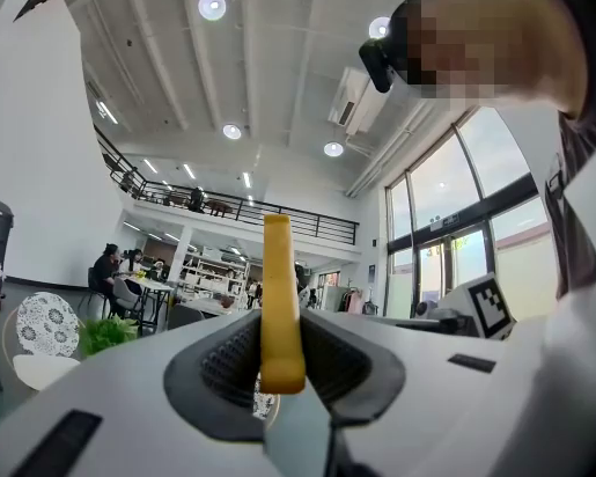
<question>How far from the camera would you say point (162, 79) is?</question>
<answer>2.62 m</answer>
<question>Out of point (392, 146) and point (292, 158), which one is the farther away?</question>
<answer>point (292, 158)</answer>
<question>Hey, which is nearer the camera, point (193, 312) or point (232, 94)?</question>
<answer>point (193, 312)</answer>
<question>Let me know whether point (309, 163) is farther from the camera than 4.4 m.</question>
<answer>yep</answer>
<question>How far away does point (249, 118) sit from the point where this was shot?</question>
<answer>4.32 m</answer>
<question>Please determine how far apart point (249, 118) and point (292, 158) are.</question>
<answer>1.87 m</answer>
